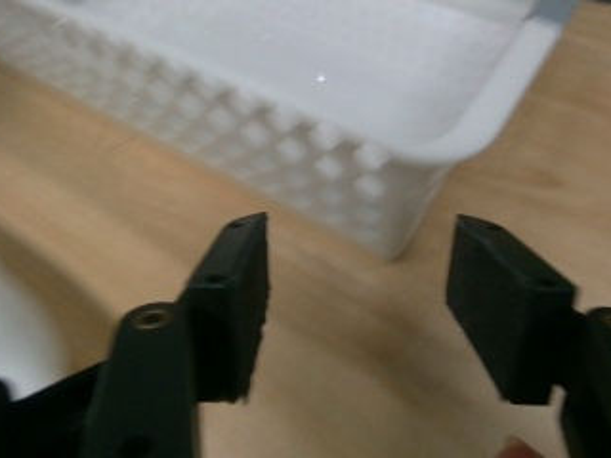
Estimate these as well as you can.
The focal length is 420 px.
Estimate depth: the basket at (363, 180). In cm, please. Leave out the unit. 13.1
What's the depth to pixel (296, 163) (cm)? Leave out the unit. 14.8
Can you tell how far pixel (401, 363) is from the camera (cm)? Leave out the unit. 15.5
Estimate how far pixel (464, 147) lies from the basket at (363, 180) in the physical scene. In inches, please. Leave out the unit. 1.5
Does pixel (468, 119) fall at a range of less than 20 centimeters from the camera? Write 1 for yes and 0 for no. 1
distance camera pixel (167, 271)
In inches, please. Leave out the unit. 7.2
